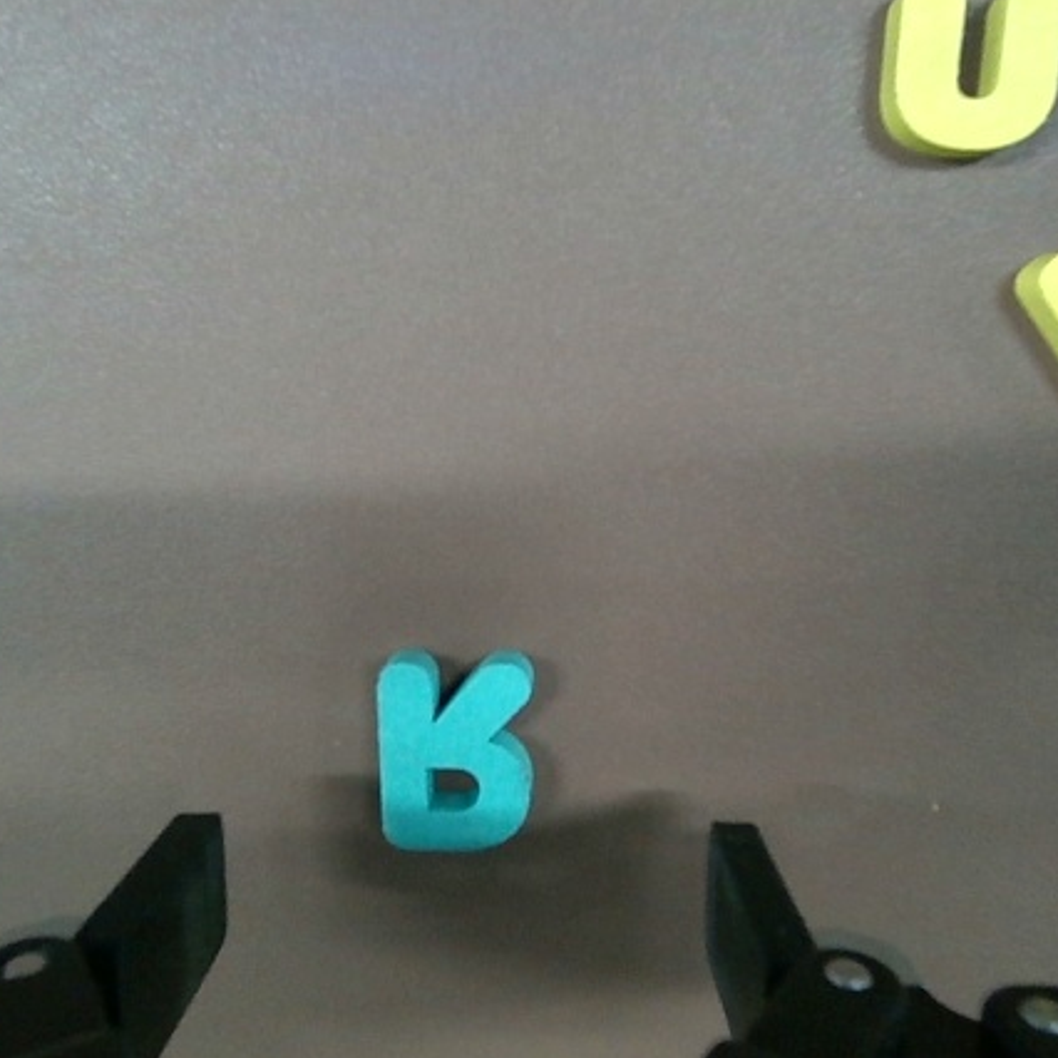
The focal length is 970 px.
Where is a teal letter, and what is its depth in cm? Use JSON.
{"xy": [428, 741], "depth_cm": 15.9}
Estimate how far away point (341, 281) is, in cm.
15.3
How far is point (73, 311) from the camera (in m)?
0.156
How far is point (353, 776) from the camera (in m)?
0.170
